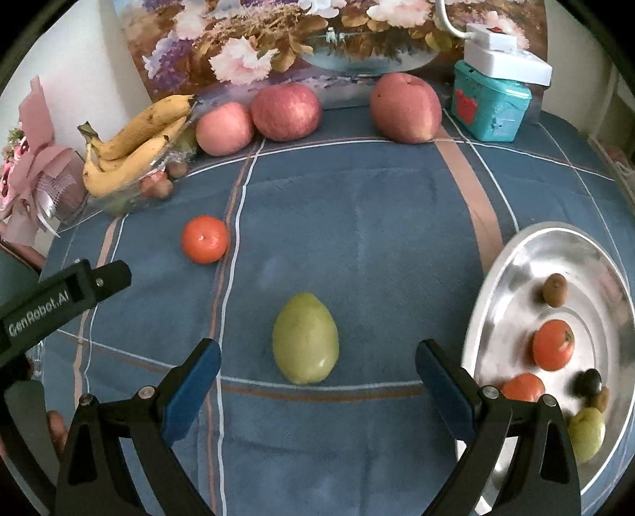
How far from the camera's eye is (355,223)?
176mm

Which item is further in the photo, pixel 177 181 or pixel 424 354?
pixel 177 181

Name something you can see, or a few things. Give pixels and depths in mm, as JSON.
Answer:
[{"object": "green pear-shaped fruit", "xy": [305, 337], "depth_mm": 121}, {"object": "orange tangerine", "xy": [205, 239], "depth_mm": 170}, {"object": "steel bowl", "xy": [495, 286], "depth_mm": 111}, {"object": "teal box", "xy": [490, 105], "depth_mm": 155}]

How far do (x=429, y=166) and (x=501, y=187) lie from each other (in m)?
0.072

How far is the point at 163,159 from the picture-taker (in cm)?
20.2

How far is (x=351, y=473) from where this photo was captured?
0.109 meters

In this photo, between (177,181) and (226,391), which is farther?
(177,181)

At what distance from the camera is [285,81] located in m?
0.227

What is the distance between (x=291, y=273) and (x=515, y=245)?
0.155 m

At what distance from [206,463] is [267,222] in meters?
0.196

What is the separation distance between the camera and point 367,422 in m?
0.122

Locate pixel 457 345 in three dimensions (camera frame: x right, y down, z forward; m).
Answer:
(0.088, 0.046, 0.129)

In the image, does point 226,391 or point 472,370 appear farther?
point 226,391

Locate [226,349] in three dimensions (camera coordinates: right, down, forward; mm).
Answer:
(-63, 53, 156)

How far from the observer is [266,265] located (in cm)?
17.6

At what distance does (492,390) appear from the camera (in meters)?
0.062

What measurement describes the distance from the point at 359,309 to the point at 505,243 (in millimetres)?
125

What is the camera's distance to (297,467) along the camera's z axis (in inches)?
4.55
